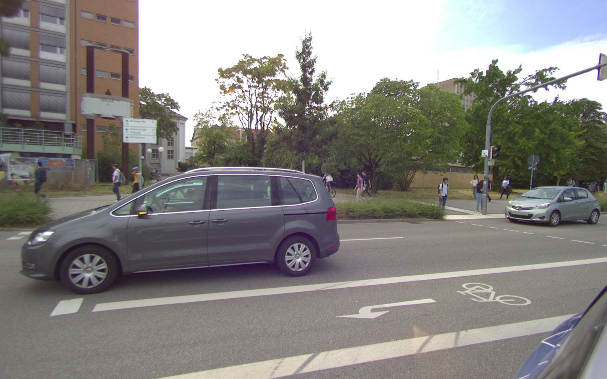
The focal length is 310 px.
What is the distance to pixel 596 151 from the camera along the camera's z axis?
37192 mm

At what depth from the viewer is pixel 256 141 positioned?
1679 inches

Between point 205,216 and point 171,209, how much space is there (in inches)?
26.4

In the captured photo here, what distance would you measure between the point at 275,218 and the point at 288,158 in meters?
27.6

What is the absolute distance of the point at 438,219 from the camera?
12962mm

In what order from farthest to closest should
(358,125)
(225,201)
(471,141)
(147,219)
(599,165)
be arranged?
(599,165) > (471,141) > (358,125) > (225,201) > (147,219)

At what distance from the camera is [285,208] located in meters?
5.00

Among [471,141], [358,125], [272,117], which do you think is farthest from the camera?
[471,141]

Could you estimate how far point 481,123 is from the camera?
28578 mm

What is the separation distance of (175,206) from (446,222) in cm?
1046

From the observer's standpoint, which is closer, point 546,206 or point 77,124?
point 546,206

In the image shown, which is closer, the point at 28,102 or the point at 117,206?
the point at 117,206

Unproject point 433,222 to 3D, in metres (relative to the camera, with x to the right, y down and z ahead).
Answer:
(5.14, 1.34, 12.01)

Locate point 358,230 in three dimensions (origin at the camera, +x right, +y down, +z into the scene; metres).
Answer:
(1.82, 1.34, 9.73)

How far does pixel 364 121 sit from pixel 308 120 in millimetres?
9116

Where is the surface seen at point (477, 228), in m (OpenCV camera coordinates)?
(5.93, 1.38, 10.43)

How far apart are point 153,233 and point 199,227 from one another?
61 centimetres

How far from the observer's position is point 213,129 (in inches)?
1908

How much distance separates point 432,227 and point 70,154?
67.2ft

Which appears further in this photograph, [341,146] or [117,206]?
[341,146]

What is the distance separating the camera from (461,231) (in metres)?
9.71

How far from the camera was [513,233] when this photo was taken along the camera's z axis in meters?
9.60

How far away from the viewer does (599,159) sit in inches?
1464
